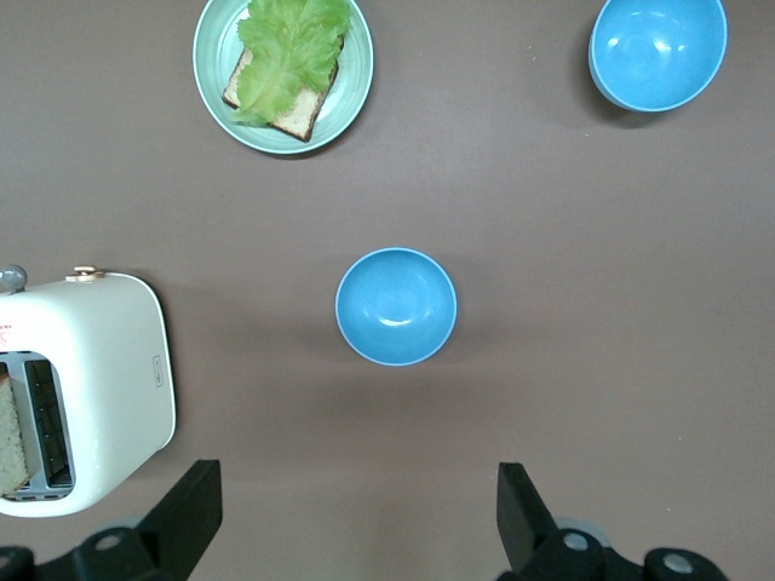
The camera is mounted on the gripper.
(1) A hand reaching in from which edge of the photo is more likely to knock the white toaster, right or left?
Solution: Left
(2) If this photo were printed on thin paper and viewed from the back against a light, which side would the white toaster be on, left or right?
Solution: Right
